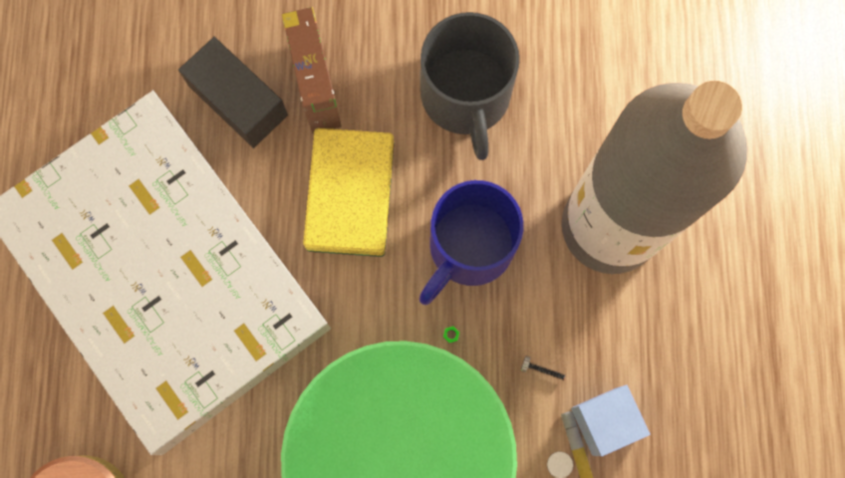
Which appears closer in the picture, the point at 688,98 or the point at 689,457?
the point at 688,98

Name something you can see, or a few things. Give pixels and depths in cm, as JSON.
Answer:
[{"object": "block", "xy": [610, 421], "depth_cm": 78.5}]

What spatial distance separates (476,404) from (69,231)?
37.0cm

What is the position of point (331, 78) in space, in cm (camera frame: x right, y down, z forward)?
(-8.3, -14.7, 89.0)

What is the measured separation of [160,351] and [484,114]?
0.334 m

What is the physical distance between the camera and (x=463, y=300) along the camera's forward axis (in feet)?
2.783

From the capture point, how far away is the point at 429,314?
846mm

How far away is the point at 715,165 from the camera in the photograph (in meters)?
0.597

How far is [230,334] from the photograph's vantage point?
0.801 meters

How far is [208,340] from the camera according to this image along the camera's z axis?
31.51 inches

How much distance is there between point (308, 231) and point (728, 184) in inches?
14.32

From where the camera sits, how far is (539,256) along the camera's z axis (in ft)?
2.810

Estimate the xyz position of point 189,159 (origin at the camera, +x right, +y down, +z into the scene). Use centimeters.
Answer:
(-19.8, -6.7, 83.2)

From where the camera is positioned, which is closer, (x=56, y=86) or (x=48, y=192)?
(x=48, y=192)

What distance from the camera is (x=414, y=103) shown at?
0.885 meters

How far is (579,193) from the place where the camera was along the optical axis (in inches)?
30.18

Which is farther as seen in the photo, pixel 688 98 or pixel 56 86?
pixel 56 86

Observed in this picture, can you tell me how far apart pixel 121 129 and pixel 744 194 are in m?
0.549
